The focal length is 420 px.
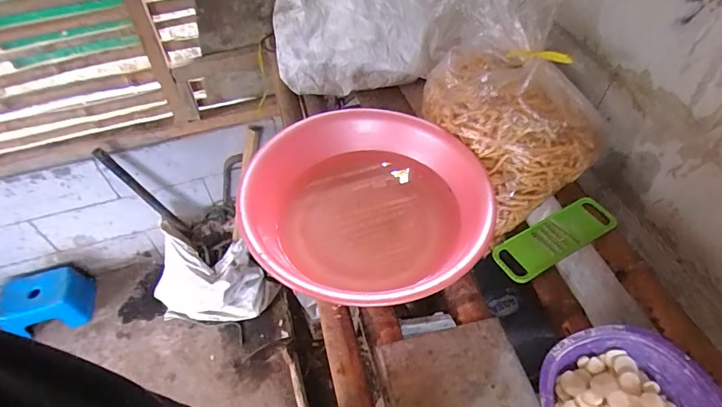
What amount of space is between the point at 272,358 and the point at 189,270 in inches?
16.77

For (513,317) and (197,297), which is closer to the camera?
(513,317)

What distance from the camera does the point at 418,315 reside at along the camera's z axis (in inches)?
39.53

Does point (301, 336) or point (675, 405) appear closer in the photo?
point (675, 405)

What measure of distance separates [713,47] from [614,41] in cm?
18.6

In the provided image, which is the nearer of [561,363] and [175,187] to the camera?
[561,363]

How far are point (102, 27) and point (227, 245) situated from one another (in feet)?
2.666

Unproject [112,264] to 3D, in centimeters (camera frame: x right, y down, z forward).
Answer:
(-100.9, 24.6, 171.2)

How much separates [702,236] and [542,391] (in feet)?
1.434

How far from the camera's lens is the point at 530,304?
3.906 ft

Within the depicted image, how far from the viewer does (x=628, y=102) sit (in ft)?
2.716

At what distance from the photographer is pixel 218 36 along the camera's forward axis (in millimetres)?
1259

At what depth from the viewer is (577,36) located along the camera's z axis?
35.03 inches

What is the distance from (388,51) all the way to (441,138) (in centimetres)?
27.8

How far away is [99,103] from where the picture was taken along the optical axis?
1380 millimetres

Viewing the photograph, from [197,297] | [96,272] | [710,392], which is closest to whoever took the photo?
[710,392]

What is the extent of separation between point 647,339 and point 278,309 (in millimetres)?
1256

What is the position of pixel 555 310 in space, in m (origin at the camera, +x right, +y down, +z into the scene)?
(0.329, 0.181, 0.714)

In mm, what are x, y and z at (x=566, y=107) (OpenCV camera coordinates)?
(393, -183, 808)

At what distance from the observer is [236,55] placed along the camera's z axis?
4.308ft

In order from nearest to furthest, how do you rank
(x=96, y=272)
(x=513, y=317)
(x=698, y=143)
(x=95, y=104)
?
(x=698, y=143) → (x=513, y=317) → (x=95, y=104) → (x=96, y=272)

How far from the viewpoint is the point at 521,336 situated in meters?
1.166

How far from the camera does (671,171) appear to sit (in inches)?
30.29
